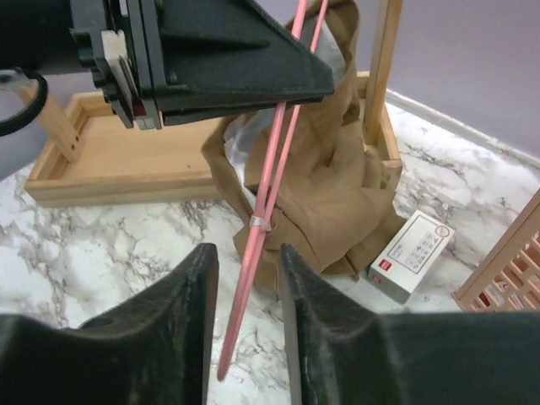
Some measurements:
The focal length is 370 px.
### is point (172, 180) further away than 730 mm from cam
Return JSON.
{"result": false}

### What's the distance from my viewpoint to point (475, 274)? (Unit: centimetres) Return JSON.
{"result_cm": 39.4}

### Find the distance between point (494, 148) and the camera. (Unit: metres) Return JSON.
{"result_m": 0.594}

